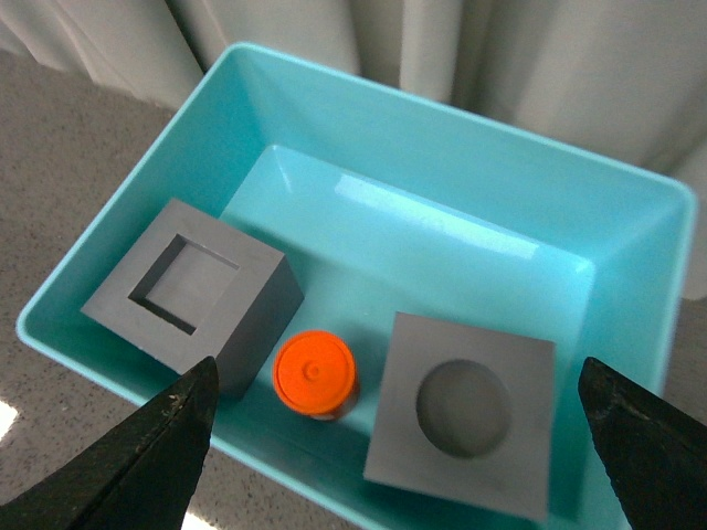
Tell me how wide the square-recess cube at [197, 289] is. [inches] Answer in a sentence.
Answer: In reality, the square-recess cube at [197, 289] is 4 inches wide.
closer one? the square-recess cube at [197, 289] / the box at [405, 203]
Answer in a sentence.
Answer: Of the square-recess cube at [197, 289] and the box at [405, 203], the one in front from the camera's view is the square-recess cube.
